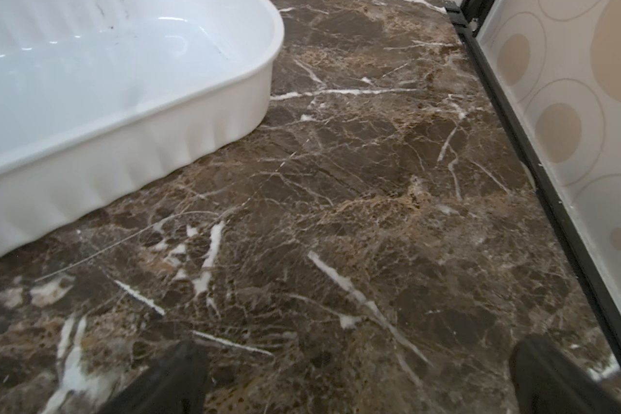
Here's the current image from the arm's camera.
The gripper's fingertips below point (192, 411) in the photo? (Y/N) N.
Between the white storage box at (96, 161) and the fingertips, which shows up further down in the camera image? In the camera image, the fingertips appear further down.
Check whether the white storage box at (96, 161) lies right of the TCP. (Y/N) N.
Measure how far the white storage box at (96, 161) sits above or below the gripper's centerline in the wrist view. Moving 2.2 cm up aligns it.
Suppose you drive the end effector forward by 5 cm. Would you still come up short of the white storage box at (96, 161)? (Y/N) Y.
